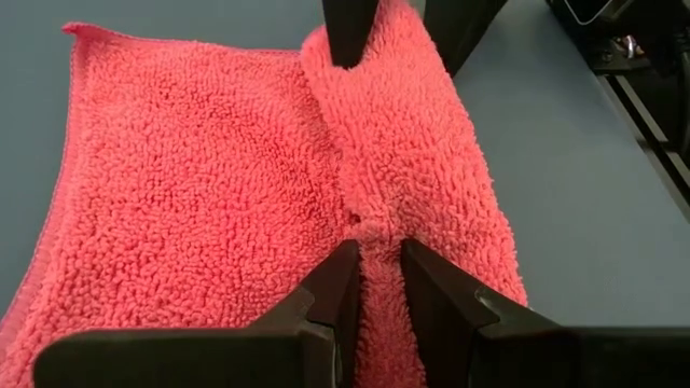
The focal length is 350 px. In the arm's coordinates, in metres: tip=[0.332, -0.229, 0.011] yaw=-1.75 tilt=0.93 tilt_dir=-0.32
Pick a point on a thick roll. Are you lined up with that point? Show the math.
Thick roll: at (404, 162)
Going straight down, the gripper lands at: (380, 257)
Gap right in the picture: about 0.005 m
Gap up in the picture: about 0.027 m
Picture right, in the arm's axes = (cos(yaw), sin(yaw)) = (cos(-1.75), sin(-1.75)) = (-0.178, -0.984)
Picture up, in the arm's axes = (-sin(yaw), cos(yaw)) = (0.984, -0.178)
Move = gap right * picture right + gap up * picture up = 0.005 * (-0.178, -0.984) + 0.027 * (0.984, -0.178) = (0.026, -0.010) m
Target = tip + move = (0.332, -0.229) + (0.026, -0.010) = (0.358, -0.239) m
Distance to move = sqrt(0.026^2 + (-0.010)^2) = 0.028 m
Lined up (within 0.02 m)? 0.028 >= 0.02, so no
